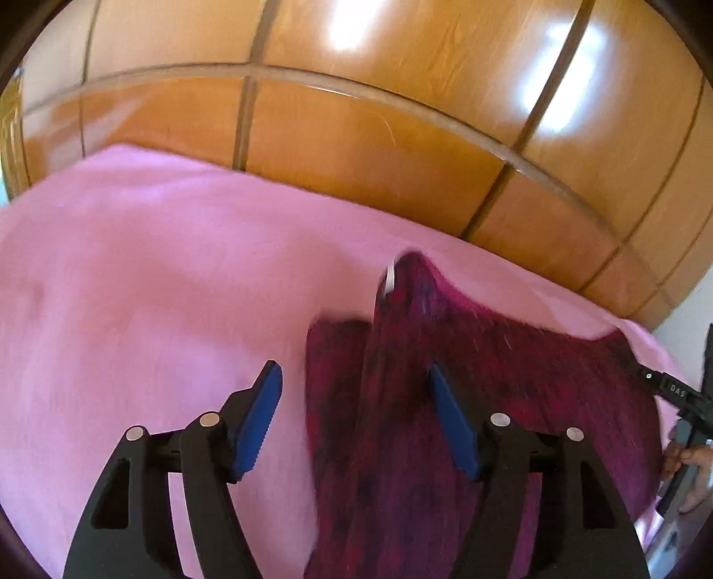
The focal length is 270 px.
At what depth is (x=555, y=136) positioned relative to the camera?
0.848 ft

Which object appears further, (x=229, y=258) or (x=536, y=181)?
(x=536, y=181)

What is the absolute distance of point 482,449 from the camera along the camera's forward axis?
6.9 centimetres

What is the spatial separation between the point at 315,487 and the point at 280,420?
46 millimetres

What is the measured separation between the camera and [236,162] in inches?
13.37

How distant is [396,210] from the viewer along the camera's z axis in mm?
384

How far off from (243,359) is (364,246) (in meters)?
0.18

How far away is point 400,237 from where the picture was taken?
33.4 centimetres

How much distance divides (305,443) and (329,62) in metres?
0.38

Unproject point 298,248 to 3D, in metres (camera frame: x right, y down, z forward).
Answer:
(-0.057, -0.047, 0.260)

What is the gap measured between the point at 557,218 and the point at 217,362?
485 millimetres

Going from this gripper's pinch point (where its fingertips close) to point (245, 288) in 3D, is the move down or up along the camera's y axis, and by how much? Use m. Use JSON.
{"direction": "up", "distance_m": 0.042}

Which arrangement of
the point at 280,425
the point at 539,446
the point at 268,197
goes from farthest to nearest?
the point at 268,197
the point at 280,425
the point at 539,446

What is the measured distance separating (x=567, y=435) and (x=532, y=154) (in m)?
0.37

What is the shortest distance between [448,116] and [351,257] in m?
0.22

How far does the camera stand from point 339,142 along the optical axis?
0.31 metres

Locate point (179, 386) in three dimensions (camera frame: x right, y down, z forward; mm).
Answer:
(-113, 56, 141)

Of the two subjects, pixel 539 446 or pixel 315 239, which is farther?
pixel 315 239

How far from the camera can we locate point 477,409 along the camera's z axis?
0.09 metres

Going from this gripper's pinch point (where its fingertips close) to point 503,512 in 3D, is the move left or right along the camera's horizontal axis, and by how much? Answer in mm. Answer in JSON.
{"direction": "right", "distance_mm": 34}

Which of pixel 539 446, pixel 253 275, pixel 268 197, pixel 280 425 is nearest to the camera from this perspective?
pixel 539 446

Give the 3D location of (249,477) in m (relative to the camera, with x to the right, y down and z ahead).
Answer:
(-0.061, 0.101, 0.121)

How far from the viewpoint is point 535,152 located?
28.1 cm

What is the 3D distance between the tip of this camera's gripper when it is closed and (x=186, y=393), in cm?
11.0

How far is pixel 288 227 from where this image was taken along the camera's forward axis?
0.911 ft

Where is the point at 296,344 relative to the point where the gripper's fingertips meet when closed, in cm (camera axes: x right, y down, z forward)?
(-4.4, -0.2, 6.1)

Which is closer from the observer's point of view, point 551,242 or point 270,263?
point 270,263
